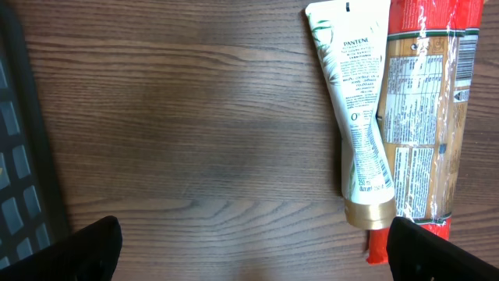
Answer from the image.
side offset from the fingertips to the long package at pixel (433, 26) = Right 6.3 inches
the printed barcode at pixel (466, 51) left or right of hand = Right
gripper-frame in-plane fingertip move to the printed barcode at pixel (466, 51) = Right 7.5 inches; up 1.8 inches
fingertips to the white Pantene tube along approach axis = 6.8 inches
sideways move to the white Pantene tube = Right 3.4 inches
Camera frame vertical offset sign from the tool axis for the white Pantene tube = Up
